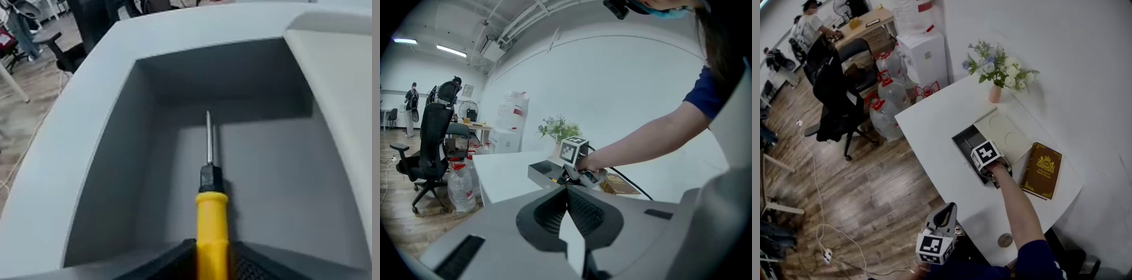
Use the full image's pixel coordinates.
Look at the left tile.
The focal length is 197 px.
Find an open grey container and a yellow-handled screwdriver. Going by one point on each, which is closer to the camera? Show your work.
Open grey container: at (302, 193), depth ≈ 12.3 cm
Yellow-handled screwdriver: at (212, 252), depth ≈ 8.5 cm
Depths: 8.5 < 12.3
Closer: yellow-handled screwdriver
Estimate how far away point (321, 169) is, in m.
0.129
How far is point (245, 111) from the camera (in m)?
0.163
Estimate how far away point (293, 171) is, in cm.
13.2
